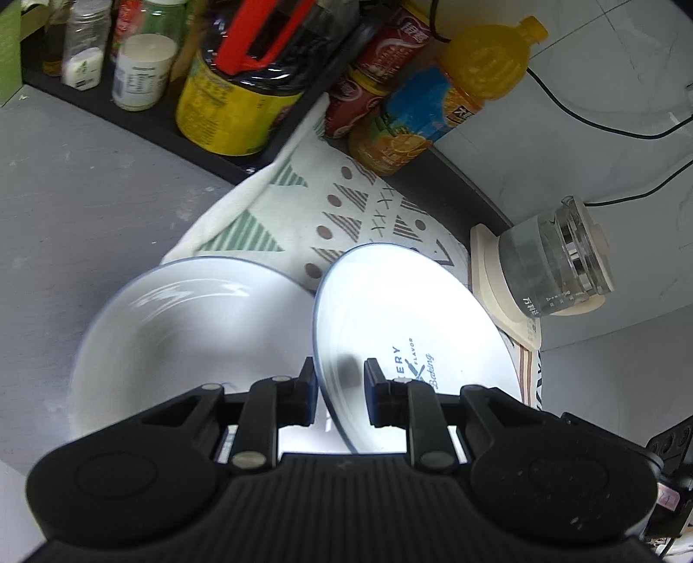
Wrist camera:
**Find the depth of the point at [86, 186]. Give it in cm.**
18.8 centimeters

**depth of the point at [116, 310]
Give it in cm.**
14.8 centimeters

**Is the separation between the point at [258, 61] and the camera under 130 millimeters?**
No

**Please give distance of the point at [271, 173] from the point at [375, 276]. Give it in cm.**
12.5 centimeters

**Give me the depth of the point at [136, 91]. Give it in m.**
0.196 meters

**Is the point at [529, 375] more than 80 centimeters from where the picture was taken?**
No

